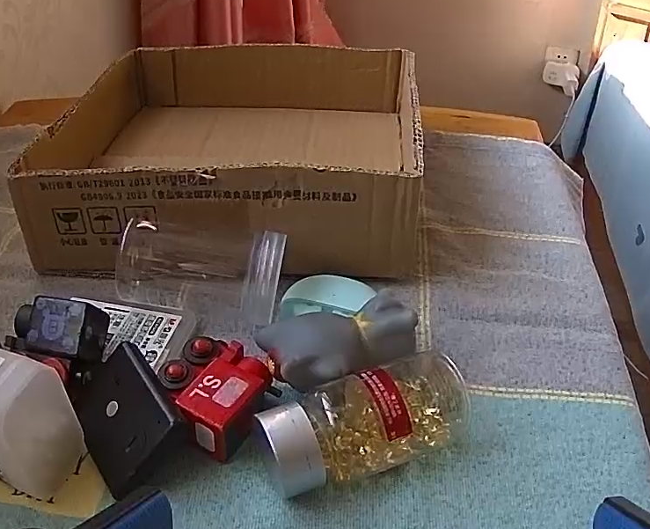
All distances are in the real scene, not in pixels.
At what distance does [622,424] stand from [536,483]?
6.7 cm

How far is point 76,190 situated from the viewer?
0.369m

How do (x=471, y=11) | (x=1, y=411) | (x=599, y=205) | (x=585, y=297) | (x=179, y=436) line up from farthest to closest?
(x=471, y=11) → (x=599, y=205) → (x=585, y=297) → (x=179, y=436) → (x=1, y=411)

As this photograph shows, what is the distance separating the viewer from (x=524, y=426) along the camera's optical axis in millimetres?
317

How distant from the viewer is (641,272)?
3.329ft

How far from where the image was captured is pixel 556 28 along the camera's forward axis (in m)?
1.494

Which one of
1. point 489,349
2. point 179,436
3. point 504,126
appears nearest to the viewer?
point 179,436

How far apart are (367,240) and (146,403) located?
163mm

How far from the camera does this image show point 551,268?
0.425 meters

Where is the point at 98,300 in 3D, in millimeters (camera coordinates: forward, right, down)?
(392, -142, 20)

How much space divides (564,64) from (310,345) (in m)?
1.455

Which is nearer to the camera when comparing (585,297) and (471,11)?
(585,297)

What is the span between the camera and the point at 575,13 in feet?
4.806

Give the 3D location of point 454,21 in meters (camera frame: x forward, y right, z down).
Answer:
(1.515, 0.304, -0.602)

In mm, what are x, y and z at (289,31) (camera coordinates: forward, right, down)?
(1215, -73, -452)

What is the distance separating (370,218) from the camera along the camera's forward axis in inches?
14.75

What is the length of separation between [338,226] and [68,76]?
620mm

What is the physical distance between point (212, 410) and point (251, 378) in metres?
0.026

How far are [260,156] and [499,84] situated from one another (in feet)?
4.126

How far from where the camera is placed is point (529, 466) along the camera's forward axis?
0.972 ft

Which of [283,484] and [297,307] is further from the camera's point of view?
[297,307]

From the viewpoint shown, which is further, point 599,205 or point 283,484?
point 599,205

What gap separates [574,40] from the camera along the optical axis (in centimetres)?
150.6
